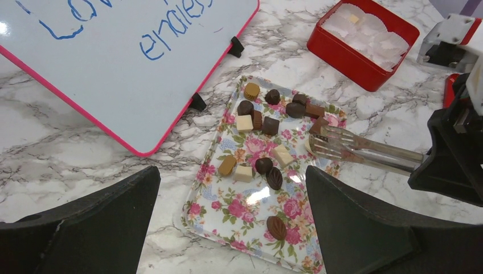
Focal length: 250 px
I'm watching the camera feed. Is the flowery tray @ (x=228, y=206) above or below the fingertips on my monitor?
below
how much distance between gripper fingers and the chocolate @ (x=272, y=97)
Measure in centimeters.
~32.1 centimeters
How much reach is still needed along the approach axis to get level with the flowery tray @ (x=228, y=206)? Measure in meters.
~0.080 meters
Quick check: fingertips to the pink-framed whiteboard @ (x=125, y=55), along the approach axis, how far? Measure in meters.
~0.215 meters
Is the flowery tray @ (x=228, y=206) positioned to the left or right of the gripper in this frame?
left
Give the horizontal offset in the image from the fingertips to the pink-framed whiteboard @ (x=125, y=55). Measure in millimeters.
left 149 millimeters
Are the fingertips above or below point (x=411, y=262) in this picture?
above
